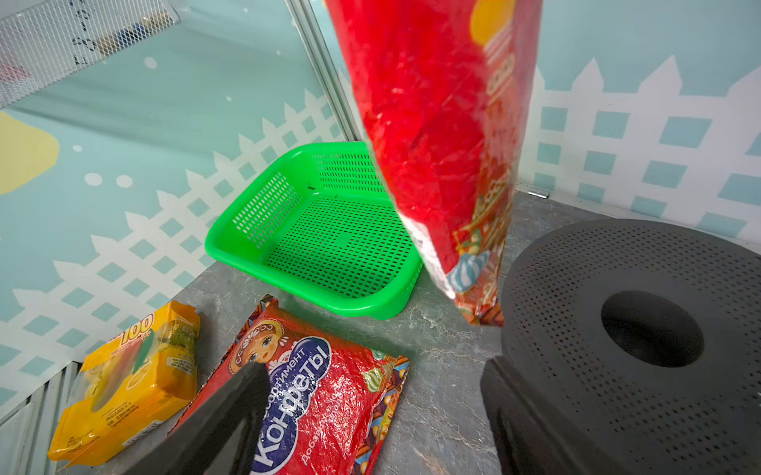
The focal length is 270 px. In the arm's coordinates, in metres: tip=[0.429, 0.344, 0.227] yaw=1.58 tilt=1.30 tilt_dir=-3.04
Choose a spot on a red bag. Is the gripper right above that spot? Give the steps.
Red bag: at (337, 383)
Spot straight below the gripper: (439, 462)
Gap right in the picture ≈ -0.101 m
Gap up in the picture ≈ 0.070 m
Picture right, in the arm's axes = (cos(yaw), sin(yaw)) = (cos(1.58), sin(1.58)) = (-0.009, 1.000)
Picture up, in the arm's axes = (-sin(yaw), cos(yaw)) = (-1.000, -0.009)
Move = gap right * picture right + gap up * picture up = -0.101 * (-0.009, 1.000) + 0.070 * (-1.000, -0.009) = (-0.069, -0.102) m
Target = tip + move = (0.429, 0.344) + (-0.069, -0.102) = (0.360, 0.242) m
Length of the move = sqrt((-0.069)^2 + (-0.102)^2) = 0.123 m
Lined up (within 0.02 m)? 0.123 >= 0.02, so no
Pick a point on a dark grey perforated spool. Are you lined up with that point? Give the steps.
Dark grey perforated spool: at (675, 419)
Spot straight below the gripper: (439, 462)
Gap right in the picture ≈ 0.148 m
Gap up in the picture ≈ 0.013 m
Picture right, in the arm's axes = (cos(yaw), sin(yaw)) = (cos(1.58), sin(1.58)) = (-0.009, 1.000)
Picture up, in the arm's axes = (-sin(yaw), cos(yaw)) = (-1.000, -0.009)
Move = gap right * picture right + gap up * picture up = 0.148 * (-0.009, 1.000) + 0.013 * (-1.000, -0.009) = (-0.014, 0.148) m
Target = tip + move = (0.429, 0.344) + (-0.014, 0.148) = (0.415, 0.492) m
Length of the move = sqrt((-0.014)^2 + 0.148^2) = 0.149 m
Lined up (within 0.02 m)? 0.149 >= 0.02, so no
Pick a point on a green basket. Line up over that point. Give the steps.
Green basket: at (313, 231)
Spot straight below the gripper: (439, 462)
Gap right in the picture ≈ -0.194 m
Gap up in the picture ≈ 0.342 m
Picture right, in the arm's axes = (cos(yaw), sin(yaw)) = (cos(1.58), sin(1.58)) = (-0.009, 1.000)
Picture up, in the arm's axes = (-sin(yaw), cos(yaw)) = (-1.000, -0.009)
Move = gap right * picture right + gap up * picture up = -0.194 * (-0.009, 1.000) + 0.342 * (-1.000, -0.009) = (-0.340, -0.197) m
Target = tip + move = (0.429, 0.344) + (-0.340, -0.197) = (0.089, 0.147) m
Length of the move = sqrt((-0.340)^2 + (-0.197)^2) = 0.393 m
Already lined up (within 0.02 m)? 0.393 >= 0.02, so no
